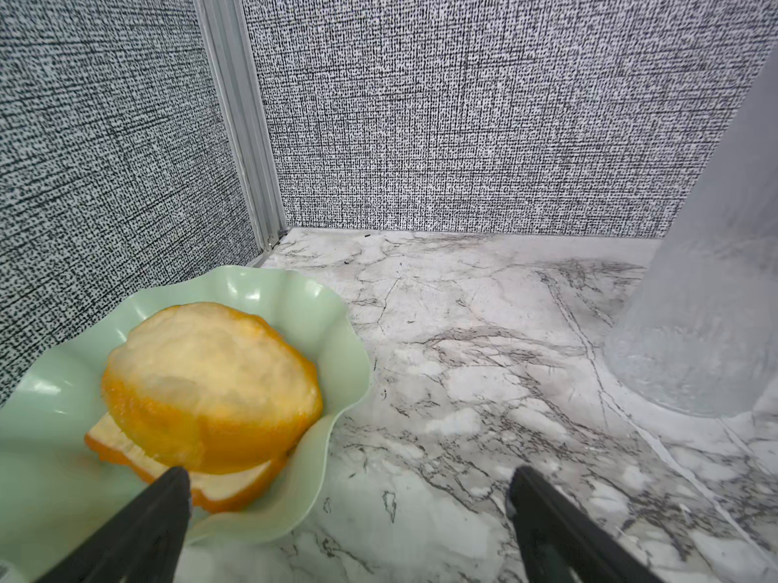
Q: Describe the move, relative to the hand, that would put the fingertips at the wavy green plate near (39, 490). [centimetres] Leave out the unit. Positive means right and down and forward.
A: (-15.9, 7.3, 4.7)
